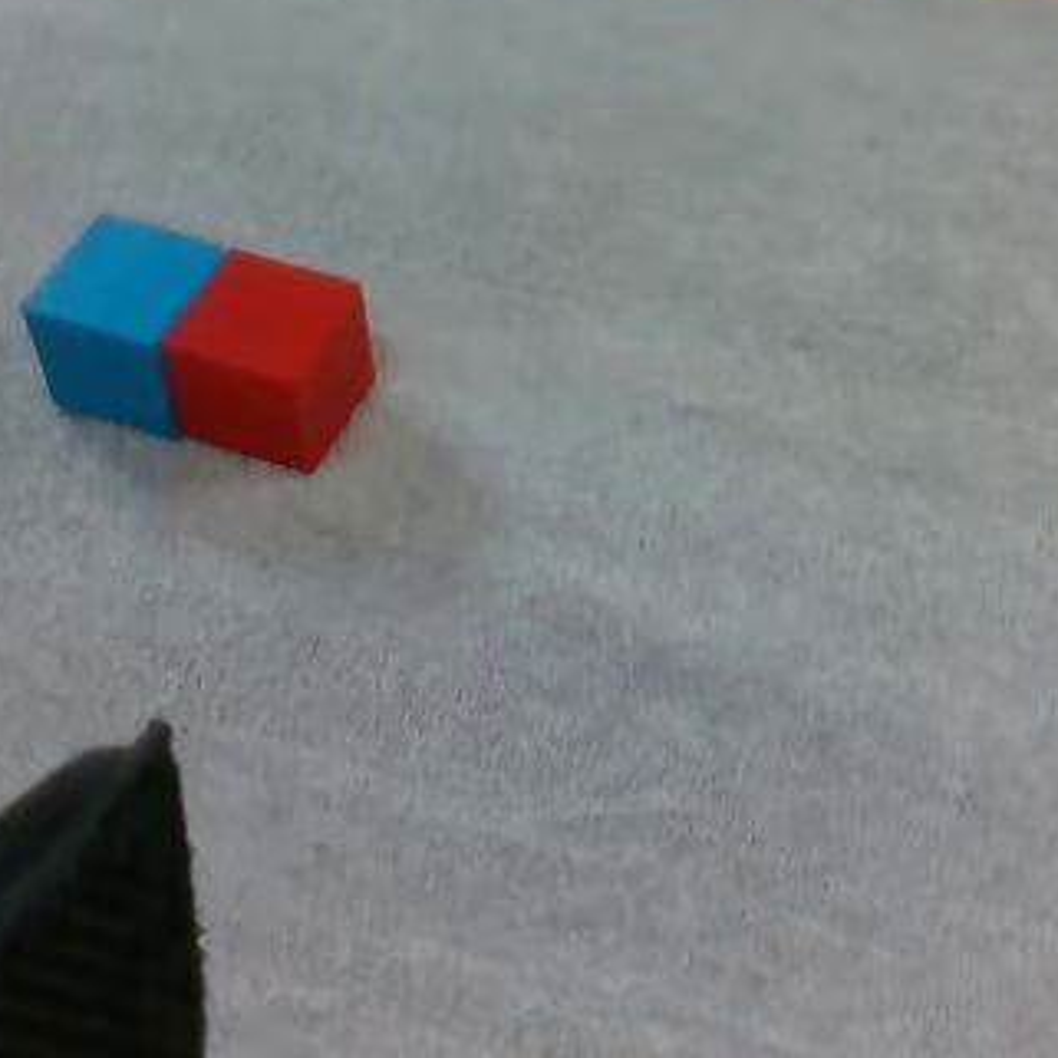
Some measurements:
If the small red cube at pixel (271, 367) tows the small blue cube at pixel (103, 308) behind it, which way is the pair heading in the image, left or right? right
Would the small red cube at pixel (271, 367) have to move leftward in the picture to reach its centre? no
Moving sideways, through which edge could the small blue cube at pixel (103, 308) leave the frame only after the longer trip: left or right? right
